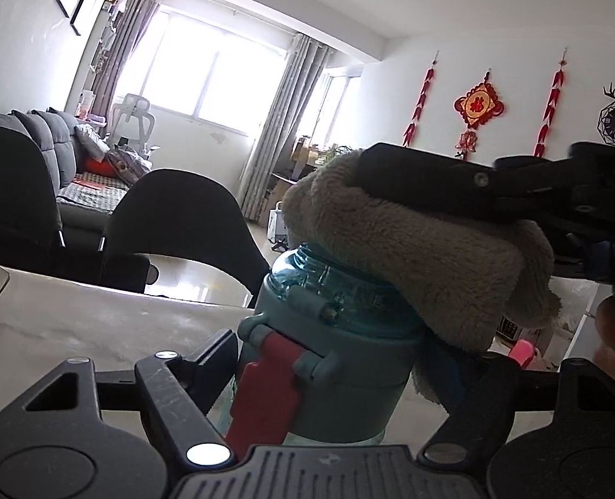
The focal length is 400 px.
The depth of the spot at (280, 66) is 4.587 m.
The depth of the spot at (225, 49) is 4.259 m.
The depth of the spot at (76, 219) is 1.074 m.
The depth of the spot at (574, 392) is 0.070 m.
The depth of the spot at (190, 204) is 1.118 m.
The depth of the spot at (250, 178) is 4.834 m.
